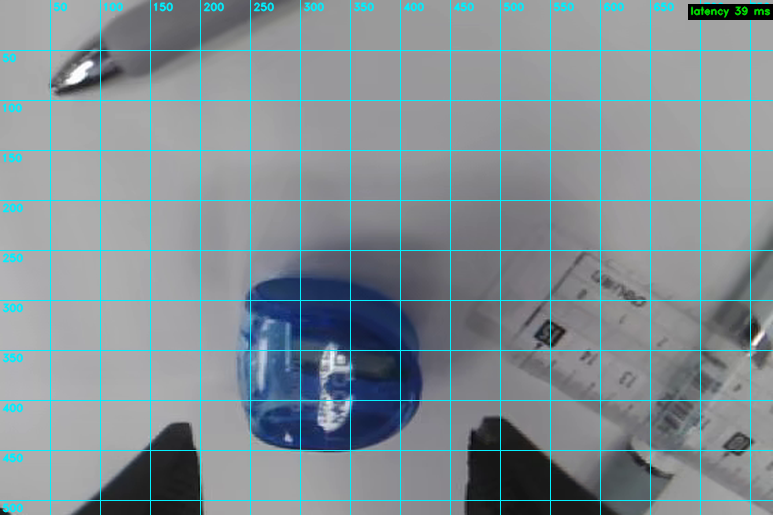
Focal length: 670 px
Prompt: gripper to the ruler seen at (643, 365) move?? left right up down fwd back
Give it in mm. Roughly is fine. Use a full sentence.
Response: The end effector reaches the ruler seen at (643, 365) with its fingertips after moving 65 mm to the right, 2 mm up and 21 mm forward.

